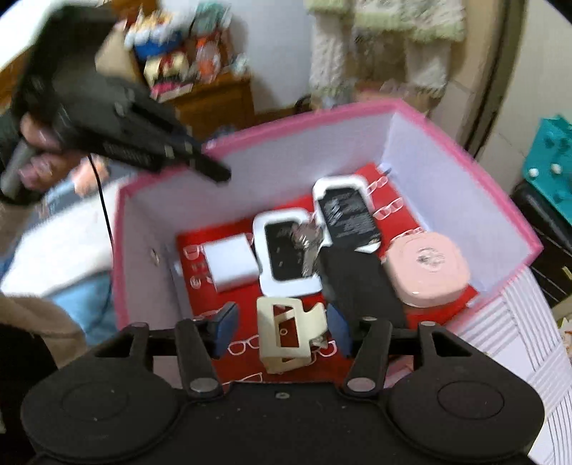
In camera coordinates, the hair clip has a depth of 7.8 inches.
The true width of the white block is 1.7 inches.
